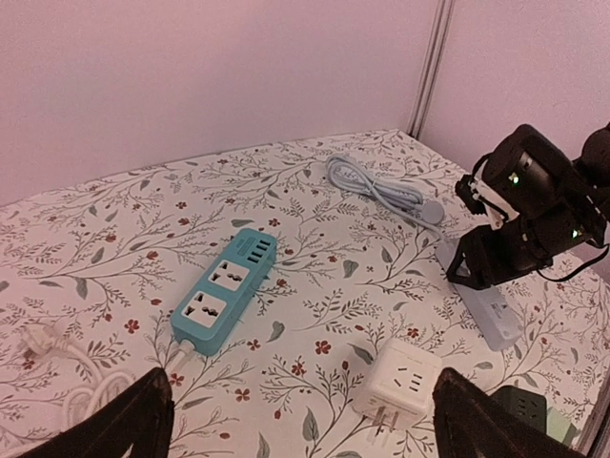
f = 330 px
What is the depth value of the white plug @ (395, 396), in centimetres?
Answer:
Roughly 22.0 cm.
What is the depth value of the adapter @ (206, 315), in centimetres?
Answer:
Roughly 28.9 cm.
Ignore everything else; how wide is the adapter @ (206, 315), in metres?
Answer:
I'd estimate 0.054 m.
